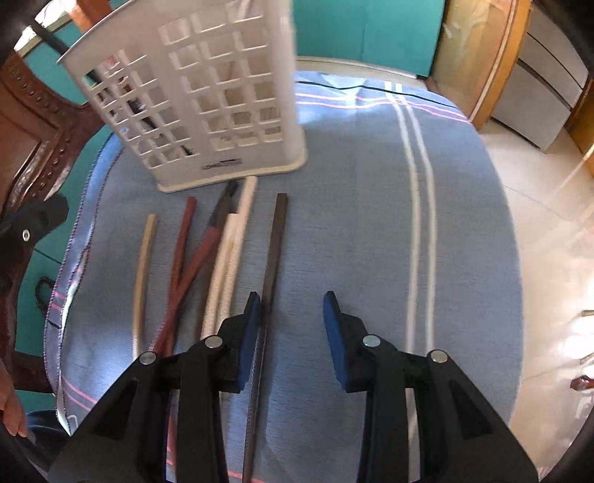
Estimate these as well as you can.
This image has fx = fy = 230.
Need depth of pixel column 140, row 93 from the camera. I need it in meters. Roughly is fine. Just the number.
0.09
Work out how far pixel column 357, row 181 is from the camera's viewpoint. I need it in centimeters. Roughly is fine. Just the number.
16
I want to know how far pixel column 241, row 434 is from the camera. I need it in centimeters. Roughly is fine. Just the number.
9
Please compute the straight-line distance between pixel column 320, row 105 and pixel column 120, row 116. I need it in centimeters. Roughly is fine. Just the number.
18
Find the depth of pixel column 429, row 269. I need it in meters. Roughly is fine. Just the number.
0.13
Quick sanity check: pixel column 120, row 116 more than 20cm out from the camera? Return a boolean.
false
